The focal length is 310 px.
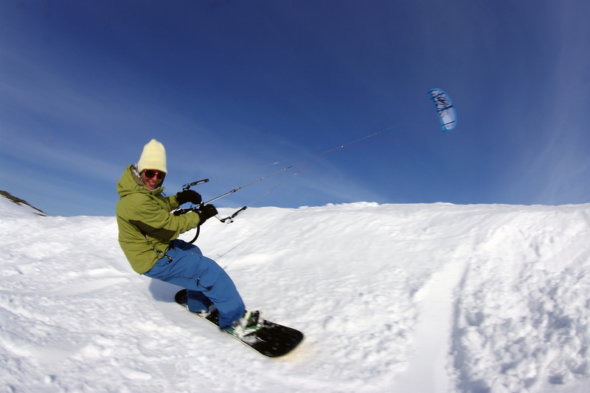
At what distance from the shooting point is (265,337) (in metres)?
3.46

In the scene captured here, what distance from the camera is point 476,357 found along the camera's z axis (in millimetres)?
3072

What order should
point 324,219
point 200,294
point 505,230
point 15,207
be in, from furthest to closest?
point 15,207, point 324,219, point 505,230, point 200,294

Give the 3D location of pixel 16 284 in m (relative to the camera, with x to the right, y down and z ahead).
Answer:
(-3.82, 1.21, 4.24)

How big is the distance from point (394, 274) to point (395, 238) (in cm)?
126

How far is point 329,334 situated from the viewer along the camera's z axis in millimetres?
3670

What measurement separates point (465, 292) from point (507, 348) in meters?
1.18

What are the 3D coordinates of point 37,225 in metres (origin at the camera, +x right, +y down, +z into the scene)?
(-5.71, 0.65, 6.87)

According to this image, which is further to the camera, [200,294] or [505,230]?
[505,230]

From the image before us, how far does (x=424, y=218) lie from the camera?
6586mm

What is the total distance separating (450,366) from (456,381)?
0.23 meters

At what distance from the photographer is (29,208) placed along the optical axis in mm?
10328

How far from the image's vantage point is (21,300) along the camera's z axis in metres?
3.69

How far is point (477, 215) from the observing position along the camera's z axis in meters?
6.11

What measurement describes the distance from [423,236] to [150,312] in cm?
475

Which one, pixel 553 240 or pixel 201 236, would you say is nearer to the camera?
pixel 553 240

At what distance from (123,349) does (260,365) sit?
1338 millimetres

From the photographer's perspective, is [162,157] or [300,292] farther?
[300,292]

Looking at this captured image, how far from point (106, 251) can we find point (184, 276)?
3.78 metres

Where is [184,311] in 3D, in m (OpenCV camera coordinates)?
(-1.49, 1.54, 4.15)

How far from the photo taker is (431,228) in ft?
19.9

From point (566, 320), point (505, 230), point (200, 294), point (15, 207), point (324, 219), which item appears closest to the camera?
point (566, 320)

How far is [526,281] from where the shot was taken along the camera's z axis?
4059mm
